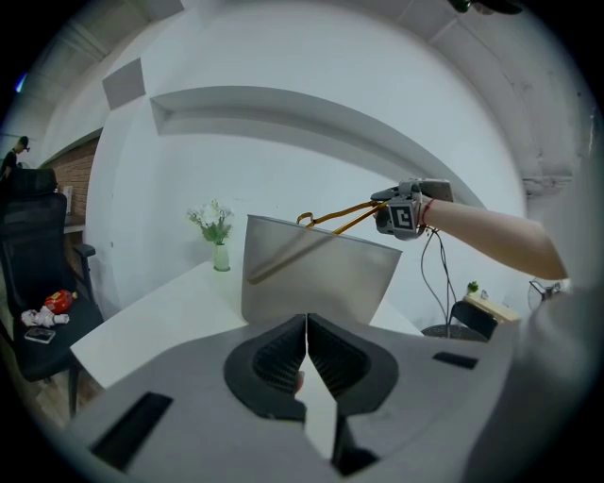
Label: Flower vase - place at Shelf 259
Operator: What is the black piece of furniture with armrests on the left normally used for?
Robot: It is normally used for sitting on.
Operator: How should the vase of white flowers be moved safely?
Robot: Keep it upright and grip gently
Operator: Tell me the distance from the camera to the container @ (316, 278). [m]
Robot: 0.270 meters or so.
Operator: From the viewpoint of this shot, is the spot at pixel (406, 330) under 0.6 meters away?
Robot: Yep
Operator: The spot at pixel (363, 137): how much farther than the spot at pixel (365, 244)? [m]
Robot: About 0.305 meters.
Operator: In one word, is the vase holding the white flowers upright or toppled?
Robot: Upright
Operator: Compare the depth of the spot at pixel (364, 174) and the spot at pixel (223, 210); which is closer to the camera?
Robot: The spot at pixel (223, 210) sits closer.
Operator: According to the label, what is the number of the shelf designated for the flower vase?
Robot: Shelf 259
